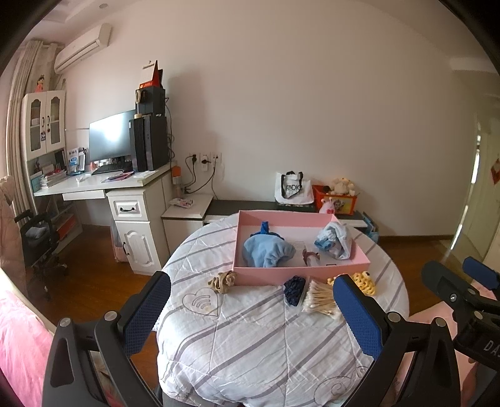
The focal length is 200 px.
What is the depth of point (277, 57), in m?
1.466
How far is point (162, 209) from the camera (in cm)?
174.4
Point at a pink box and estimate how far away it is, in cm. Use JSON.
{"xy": [280, 276], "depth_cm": 47.6}
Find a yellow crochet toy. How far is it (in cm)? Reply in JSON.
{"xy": [363, 279], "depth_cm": 46.0}
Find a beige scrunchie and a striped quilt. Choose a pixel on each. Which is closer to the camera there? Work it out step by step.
Beige scrunchie: pixel (222, 281), depth ≈ 45.3 cm
Striped quilt: pixel (250, 338), depth ≈ 34.9 cm
Comparison: 34.9 < 45.3
Answer: striped quilt
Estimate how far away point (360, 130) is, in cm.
179.5
